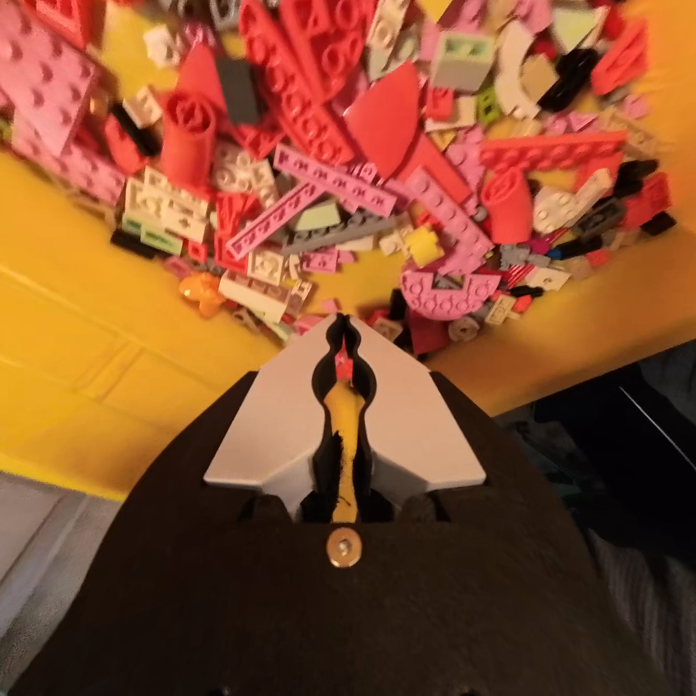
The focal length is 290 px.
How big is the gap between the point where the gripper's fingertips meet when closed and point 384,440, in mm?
88

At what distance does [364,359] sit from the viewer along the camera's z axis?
102mm

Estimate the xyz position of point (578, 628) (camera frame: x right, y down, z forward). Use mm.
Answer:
(33, 40, 42)

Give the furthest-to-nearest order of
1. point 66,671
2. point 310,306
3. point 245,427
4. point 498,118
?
point 310,306, point 498,118, point 245,427, point 66,671

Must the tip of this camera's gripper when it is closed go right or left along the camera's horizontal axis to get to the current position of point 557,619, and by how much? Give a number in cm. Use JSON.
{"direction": "right", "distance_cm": 3.0}

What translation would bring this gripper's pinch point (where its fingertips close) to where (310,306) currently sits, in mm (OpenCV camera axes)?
(-21, -8, 9)

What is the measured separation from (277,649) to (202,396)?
0.107 m

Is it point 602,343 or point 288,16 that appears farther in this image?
point 602,343

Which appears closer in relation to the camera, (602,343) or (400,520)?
(400,520)

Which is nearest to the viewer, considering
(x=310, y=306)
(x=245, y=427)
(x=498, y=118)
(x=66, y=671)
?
(x=66, y=671)

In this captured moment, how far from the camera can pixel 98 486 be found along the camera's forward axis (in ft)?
0.303

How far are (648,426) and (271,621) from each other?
0.542m

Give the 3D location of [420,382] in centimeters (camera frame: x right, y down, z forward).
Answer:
(2.3, 1.1, 9.3)

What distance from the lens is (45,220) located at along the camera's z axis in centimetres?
11.3

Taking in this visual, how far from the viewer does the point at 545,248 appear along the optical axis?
5.28 inches

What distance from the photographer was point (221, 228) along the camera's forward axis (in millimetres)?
126

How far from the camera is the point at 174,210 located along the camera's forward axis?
4.91 inches

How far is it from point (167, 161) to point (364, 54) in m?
0.076

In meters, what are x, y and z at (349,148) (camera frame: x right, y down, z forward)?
(0.001, -0.071, 0.103)

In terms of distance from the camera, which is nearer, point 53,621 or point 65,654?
point 65,654

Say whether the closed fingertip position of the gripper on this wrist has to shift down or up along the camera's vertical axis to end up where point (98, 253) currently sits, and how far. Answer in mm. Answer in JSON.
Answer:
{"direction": "up", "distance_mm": 25}

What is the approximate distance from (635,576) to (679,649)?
2.43 inches

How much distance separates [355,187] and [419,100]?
0.109 feet

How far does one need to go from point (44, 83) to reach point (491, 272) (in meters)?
0.181

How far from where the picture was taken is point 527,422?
555mm

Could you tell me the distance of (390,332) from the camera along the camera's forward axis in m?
0.162

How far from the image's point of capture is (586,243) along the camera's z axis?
0.130m
